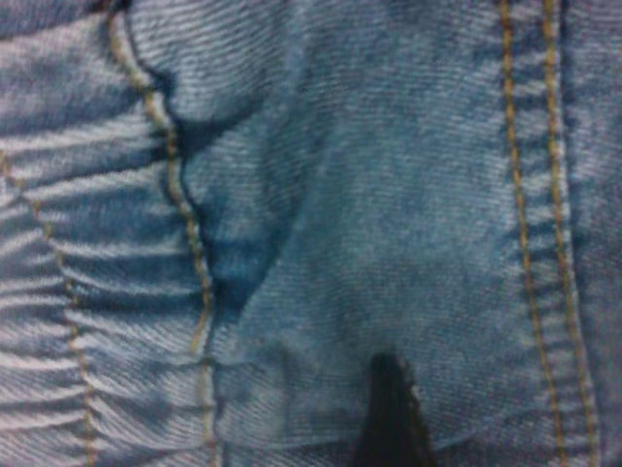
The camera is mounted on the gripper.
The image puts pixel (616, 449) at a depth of 0.129 m.
